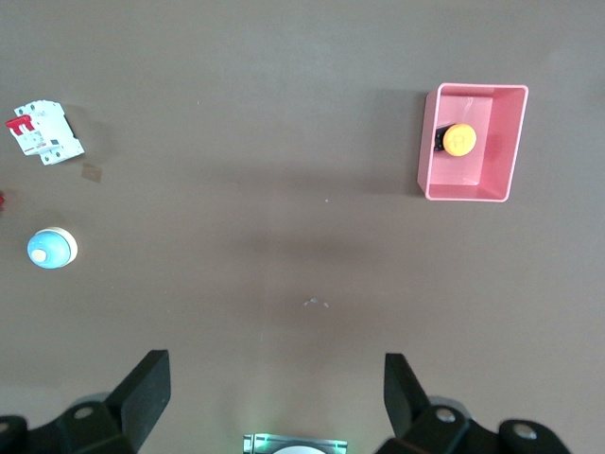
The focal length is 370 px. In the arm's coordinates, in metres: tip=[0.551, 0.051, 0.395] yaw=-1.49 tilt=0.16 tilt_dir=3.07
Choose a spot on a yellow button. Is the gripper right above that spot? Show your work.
Yellow button: pixel (460, 137)
Spot straight below the gripper: (300, 196)
Error right in the image ~ 0.198 m
Error up in the image ~ 0.085 m
Image right, in the arm's axes = (cos(yaw), sin(yaw)) = (cos(-1.49), sin(-1.49)) = (0.081, -0.997)
Image up, in the arm's axes = (-sin(yaw), cos(yaw)) = (0.997, 0.081)
Move = error right * image right + error up * image up = 0.198 * (0.081, -0.997) + 0.085 * (0.997, 0.081) = (0.101, -0.191) m
New position = tip + move = (0.551, 0.051) + (0.101, -0.191) = (0.652, -0.140) m
Length of the move = sqrt(0.101**2 + (-0.191)**2) = 0.216 m
Lined up (within 0.02 m)? 0.216 >= 0.02, so no
